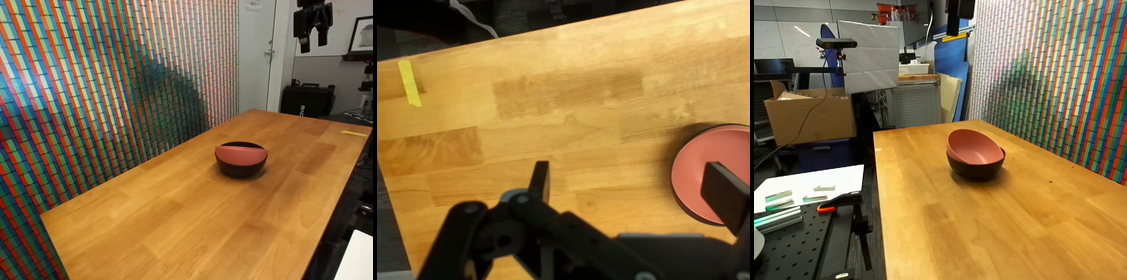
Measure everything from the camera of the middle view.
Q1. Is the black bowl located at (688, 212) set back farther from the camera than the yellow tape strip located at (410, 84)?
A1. No

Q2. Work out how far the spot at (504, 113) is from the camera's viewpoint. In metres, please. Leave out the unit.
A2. 0.554

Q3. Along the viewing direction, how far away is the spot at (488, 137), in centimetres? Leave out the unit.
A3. 56.9

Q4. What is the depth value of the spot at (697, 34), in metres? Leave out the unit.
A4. 0.472

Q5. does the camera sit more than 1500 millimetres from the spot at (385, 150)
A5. No

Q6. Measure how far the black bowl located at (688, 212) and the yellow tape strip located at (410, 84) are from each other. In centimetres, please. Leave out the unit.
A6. 57.2

